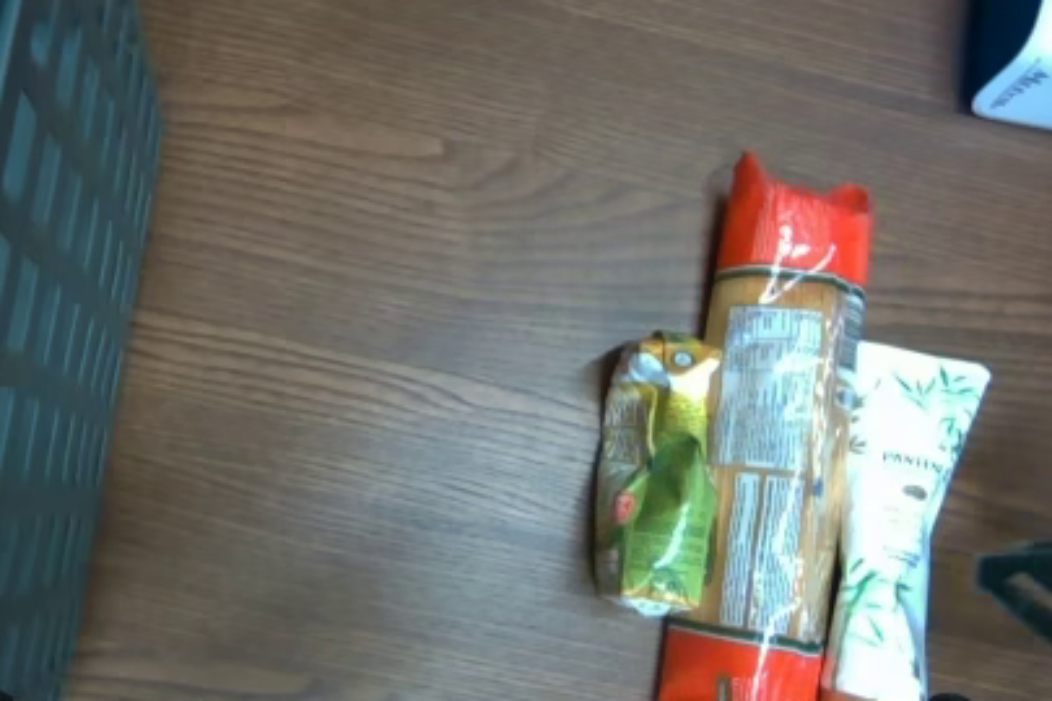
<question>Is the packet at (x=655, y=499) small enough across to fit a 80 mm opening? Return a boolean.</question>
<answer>True</answer>
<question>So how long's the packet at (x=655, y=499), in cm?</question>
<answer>12.9 cm.</answer>
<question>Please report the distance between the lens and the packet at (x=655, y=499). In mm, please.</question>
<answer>387 mm.</answer>
